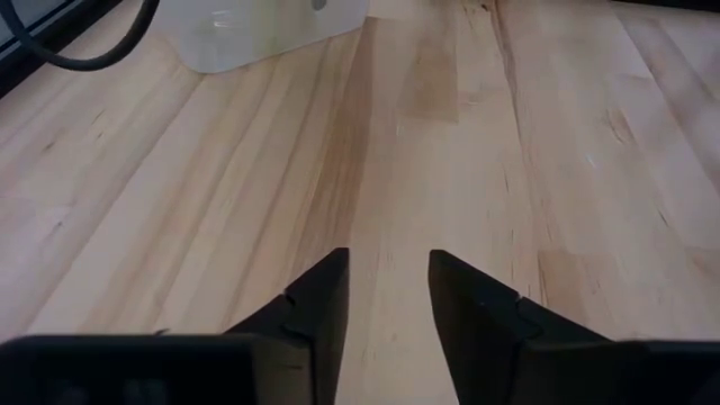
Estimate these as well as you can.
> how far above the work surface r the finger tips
0.084 metres
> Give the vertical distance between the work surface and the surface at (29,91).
0.000 metres
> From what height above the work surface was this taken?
0.182 metres
